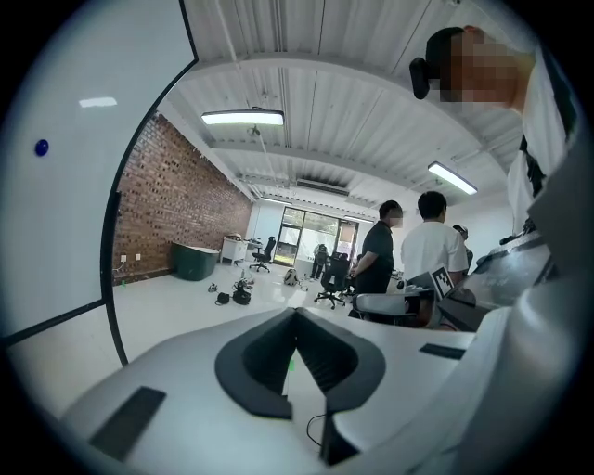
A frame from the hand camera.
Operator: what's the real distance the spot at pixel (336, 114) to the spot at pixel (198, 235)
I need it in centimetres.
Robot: ~414.2 cm
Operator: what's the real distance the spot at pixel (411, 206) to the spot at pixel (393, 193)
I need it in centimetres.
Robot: ~130.7 cm
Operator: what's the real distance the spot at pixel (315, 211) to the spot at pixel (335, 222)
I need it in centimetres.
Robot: ~105.2 cm
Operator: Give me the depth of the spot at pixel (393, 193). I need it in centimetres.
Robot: ~385.9 cm
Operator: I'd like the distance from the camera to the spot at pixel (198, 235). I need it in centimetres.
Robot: ~332.9 cm
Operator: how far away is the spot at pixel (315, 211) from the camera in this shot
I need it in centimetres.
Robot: ~630.6 cm
